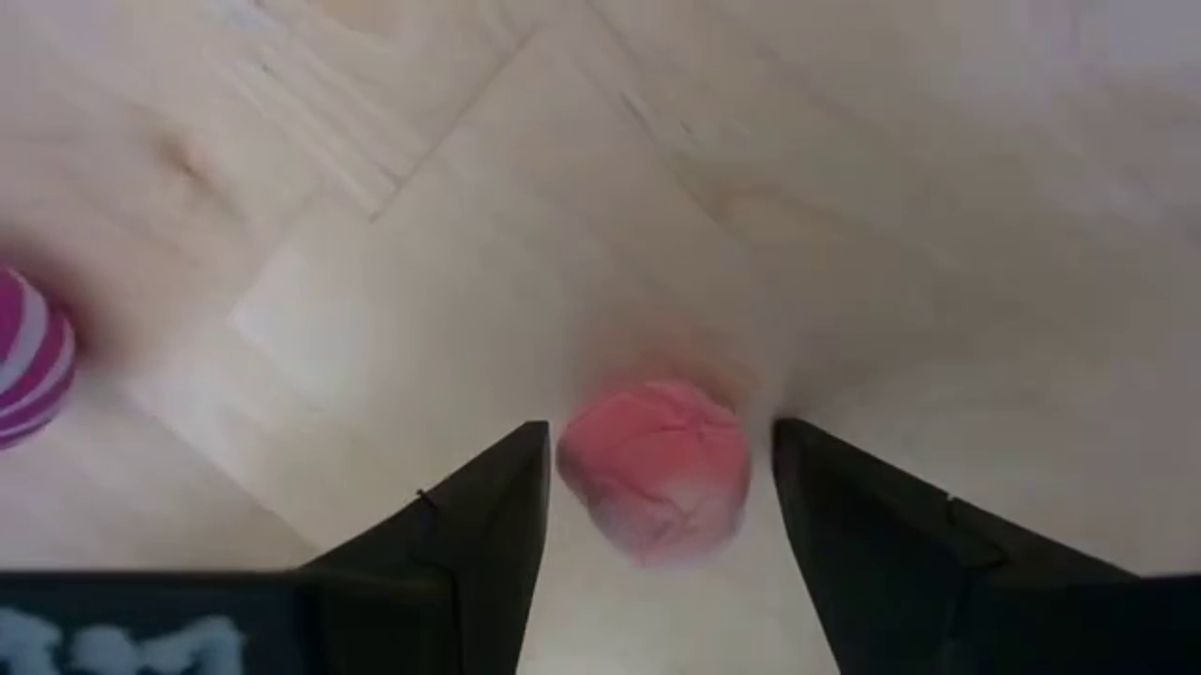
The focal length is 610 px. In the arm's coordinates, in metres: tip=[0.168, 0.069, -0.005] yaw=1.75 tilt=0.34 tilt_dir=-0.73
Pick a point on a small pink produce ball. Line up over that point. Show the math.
Small pink produce ball: pixel (652, 449)
Going straight down, the gripper lands at: (662, 444)
Gap right in the picture ≈ 0.000 m
Gap up in the picture ≈ 0.008 m
Picture right, in the arm's axes = (cos(yaw), sin(yaw)) = (cos(1.75), sin(1.75)) = (-0.178, 0.984)
Picture up, in the arm's axes = (-sin(yaw), cos(yaw)) = (-0.984, -0.178)
Move = gap right × picture right + gap up × picture up = 0.000 × (-0.178, 0.984) + 0.008 × (-0.984, -0.178) = (-0.008, -0.001) m
Goal = tip + move = (0.168, 0.069) + (-0.008, -0.001) = (0.160, 0.068) m
Length of the move = √((-0.008)² + (-0.001)²) = 0.008 m
Lined up to begin with (within 0.02 m)? 0.008 < 0.02, so yes
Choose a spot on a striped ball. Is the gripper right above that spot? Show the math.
Striped ball: pixel (34, 327)
Going straight down, the gripper lands at: (662, 444)
Gap right in the picture ≈ -0.127 m
Gap up in the picture ≈ 0.012 m
Picture right, in the arm's axes = (cos(yaw), sin(yaw)) = (cos(1.75), sin(1.75)) = (-0.178, 0.984)
Picture up, in the arm's axes = (-sin(yaw), cos(yaw)) = (-0.984, -0.178)
Move = gap right × picture right + gap up × picture up = -0.127 × (-0.178, 0.984) + 0.012 × (-0.984, -0.178) = (0.011, -0.127) m
Goal = tip + move = (0.168, 0.069) + (0.011, -0.127) = (0.179, -0.058) m
Length of the move = √(0.011² + (-0.127)²) = 0.127 m
Lined up (within 0.02 m)? 0.127 ≥ 0.02, so no
